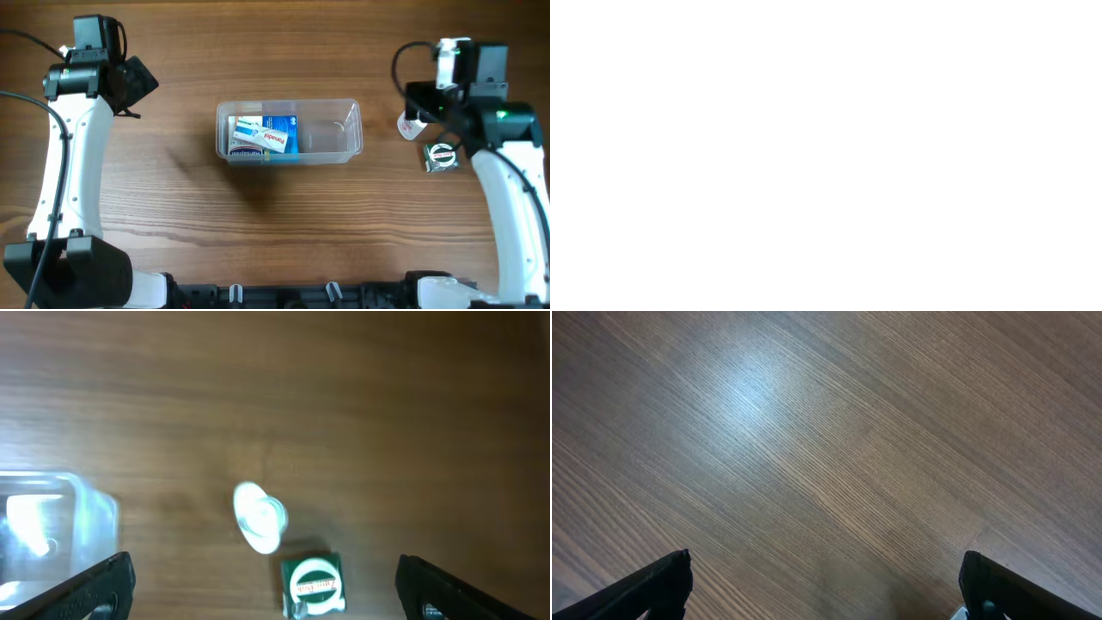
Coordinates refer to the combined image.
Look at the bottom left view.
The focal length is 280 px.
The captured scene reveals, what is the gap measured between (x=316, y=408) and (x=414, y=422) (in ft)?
0.478

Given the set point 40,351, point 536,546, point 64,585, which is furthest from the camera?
point 536,546

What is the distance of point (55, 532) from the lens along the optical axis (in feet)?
0.948

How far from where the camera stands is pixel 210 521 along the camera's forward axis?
1.044 feet

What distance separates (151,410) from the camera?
0.331 metres

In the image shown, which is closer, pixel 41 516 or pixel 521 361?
pixel 41 516

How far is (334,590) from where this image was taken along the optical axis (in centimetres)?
30.1

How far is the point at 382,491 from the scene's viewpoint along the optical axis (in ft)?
1.187

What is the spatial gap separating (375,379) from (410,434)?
3.67 inches

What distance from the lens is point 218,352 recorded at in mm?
360

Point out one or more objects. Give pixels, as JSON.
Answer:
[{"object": "bottle", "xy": [257, 517]}]

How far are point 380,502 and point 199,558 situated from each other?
0.232 meters

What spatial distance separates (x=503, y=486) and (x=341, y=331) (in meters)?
0.325

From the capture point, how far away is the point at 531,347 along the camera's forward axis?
18.21 inches

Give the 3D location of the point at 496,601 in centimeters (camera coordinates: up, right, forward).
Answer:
(-3.1, 5.1, 6.3)

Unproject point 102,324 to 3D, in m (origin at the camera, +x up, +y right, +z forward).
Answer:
(0.172, -0.210, 0.341)

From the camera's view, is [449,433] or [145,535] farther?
[449,433]

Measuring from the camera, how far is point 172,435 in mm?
330
